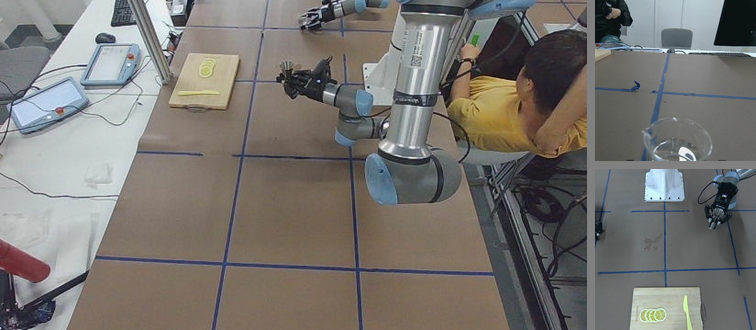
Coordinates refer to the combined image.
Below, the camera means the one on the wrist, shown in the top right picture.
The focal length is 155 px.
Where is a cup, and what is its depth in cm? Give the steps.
Pixel: (677, 140)
Edge pixels: (643, 139), (710, 139)
Size in the image = 710 - 643 = 67 px
Physical size ≈ 8.8 cm
Distance from the camera = focal length · physical size / size in the image = 155 · 8.8 / 67 = 20.4 cm
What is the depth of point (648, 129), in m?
0.21
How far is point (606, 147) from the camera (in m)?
0.18
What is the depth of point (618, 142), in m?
0.19
